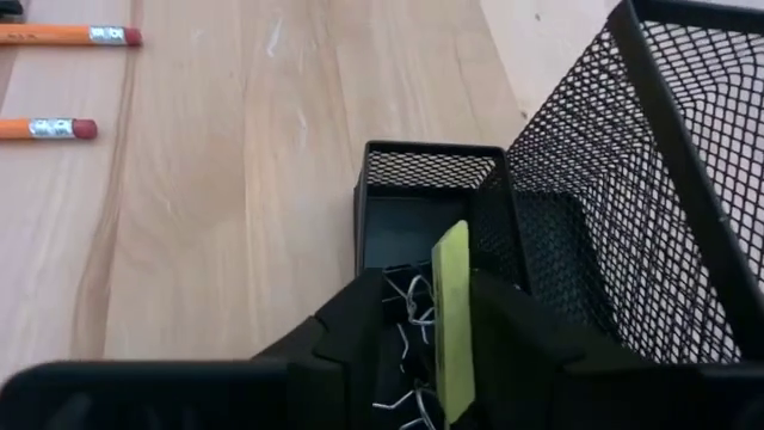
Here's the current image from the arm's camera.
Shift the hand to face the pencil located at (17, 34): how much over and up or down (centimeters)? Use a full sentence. Along its own axes, the gripper should go toward the pencil located at (17, 34) by 16.8 cm to the left and 7.0 cm up.
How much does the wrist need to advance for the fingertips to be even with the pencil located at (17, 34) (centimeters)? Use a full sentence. Looking down the gripper's axis, the fingertips are behind the pencil located at (17, 34) by 8.5 cm.
